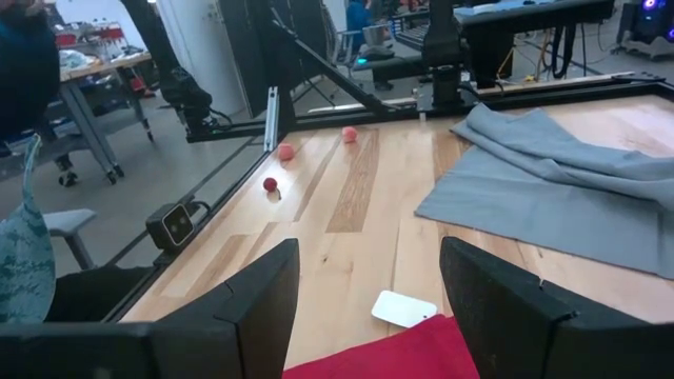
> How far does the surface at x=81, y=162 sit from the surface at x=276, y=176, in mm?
4383 millimeters
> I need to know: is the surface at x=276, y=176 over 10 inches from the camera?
yep
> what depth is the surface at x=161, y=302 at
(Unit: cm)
35.9 centimeters
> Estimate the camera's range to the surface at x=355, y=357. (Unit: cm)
25.6 centimeters
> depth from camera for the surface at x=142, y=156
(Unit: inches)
149.3 inches
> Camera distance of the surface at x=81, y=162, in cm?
390.8 centimeters
